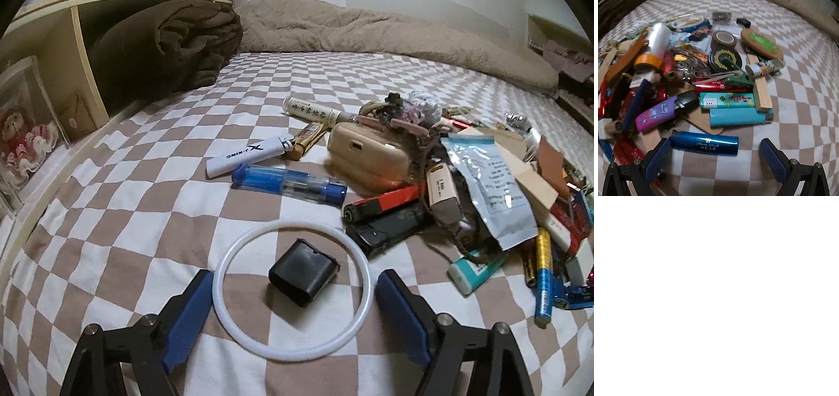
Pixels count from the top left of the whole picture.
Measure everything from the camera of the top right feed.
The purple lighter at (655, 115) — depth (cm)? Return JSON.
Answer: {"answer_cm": 11.1}
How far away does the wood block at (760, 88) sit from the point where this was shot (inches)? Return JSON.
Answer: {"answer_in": 5.3}
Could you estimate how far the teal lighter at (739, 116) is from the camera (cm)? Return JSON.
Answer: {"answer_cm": 12.6}
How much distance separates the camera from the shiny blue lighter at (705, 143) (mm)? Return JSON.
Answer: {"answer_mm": 112}
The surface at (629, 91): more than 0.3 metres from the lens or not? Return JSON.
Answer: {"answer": false}
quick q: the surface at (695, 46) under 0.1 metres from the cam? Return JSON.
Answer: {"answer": false}
